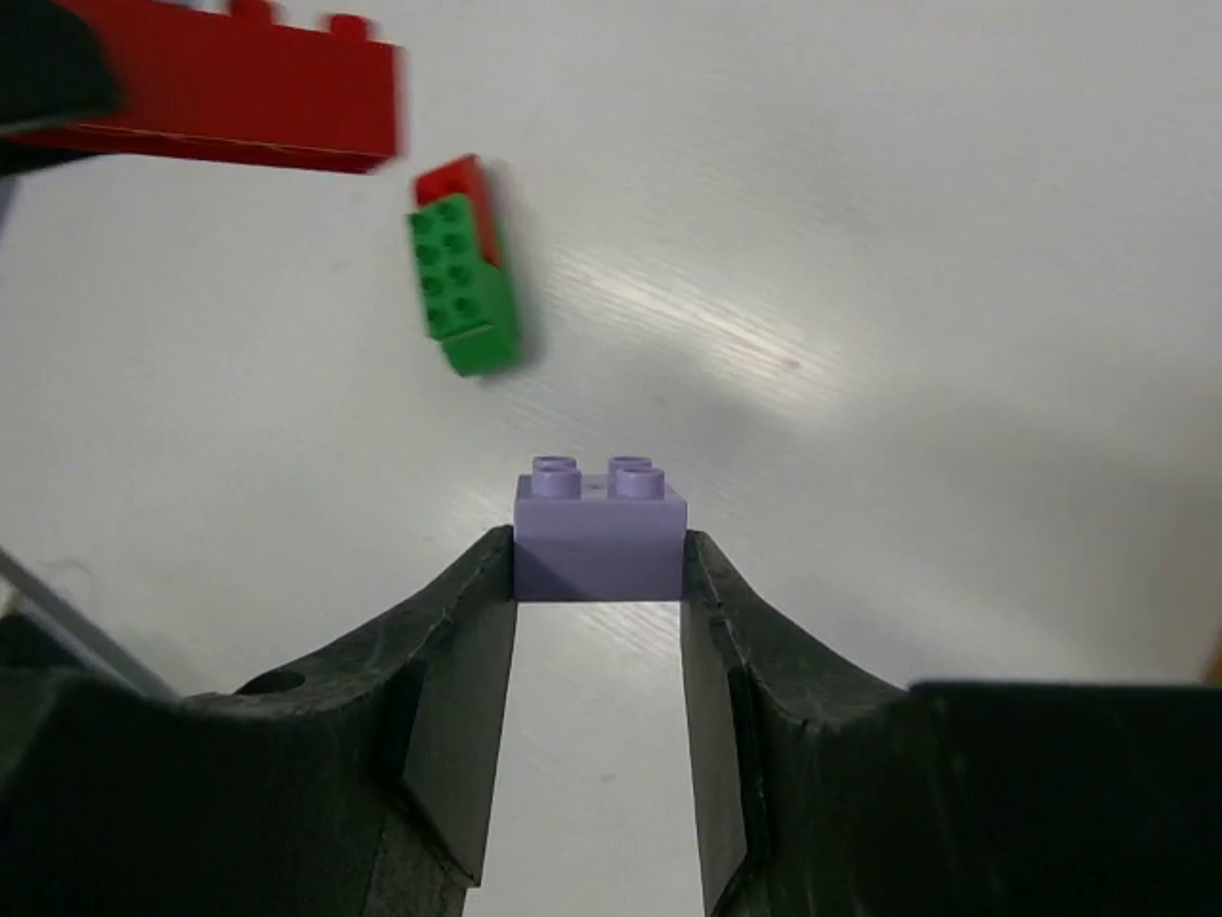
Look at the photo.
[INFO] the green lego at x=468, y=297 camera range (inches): 13.4
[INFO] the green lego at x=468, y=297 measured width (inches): 1.6
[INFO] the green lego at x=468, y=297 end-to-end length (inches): 3.3
